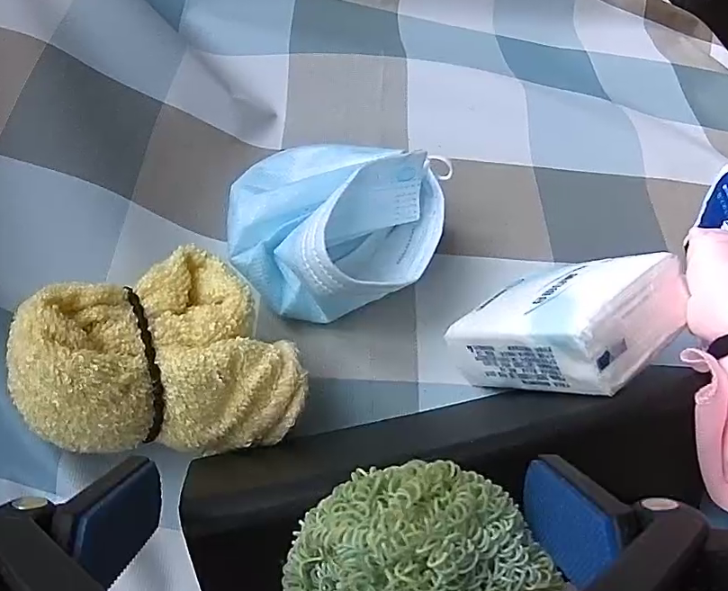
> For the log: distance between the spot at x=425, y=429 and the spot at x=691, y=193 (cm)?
22.0cm
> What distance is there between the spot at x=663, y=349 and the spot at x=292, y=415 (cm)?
11.8cm
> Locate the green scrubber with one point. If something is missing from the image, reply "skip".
x=417, y=556
